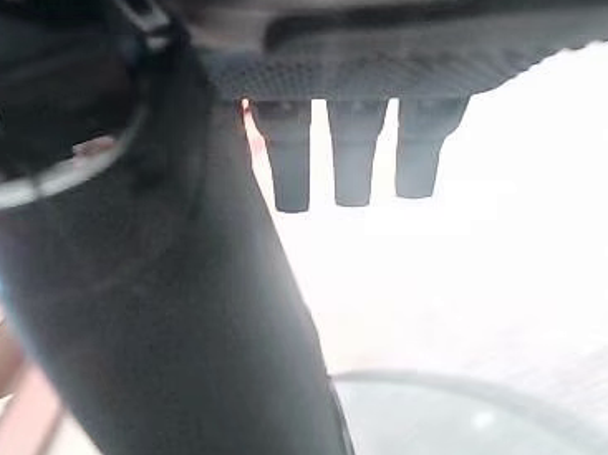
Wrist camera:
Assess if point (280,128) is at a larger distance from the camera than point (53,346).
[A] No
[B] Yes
[B] Yes
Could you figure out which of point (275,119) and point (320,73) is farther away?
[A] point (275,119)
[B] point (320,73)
[A] point (275,119)
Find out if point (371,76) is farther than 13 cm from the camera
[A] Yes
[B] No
[B] No
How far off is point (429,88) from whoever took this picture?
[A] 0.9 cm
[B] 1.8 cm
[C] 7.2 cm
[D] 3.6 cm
[C] 7.2 cm
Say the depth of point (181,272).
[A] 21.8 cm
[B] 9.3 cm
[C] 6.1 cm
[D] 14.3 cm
[C] 6.1 cm
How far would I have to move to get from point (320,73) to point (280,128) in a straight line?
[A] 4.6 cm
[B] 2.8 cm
[A] 4.6 cm
